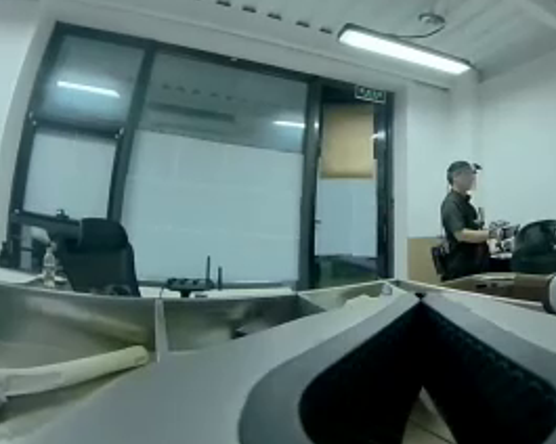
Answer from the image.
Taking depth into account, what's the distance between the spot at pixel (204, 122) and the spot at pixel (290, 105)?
approximately 0.82 meters

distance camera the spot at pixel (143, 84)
approximately 2.81 meters

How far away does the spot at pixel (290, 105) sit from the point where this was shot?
approximately 3.07 meters

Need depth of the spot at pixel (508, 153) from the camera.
approximately 2.52 meters

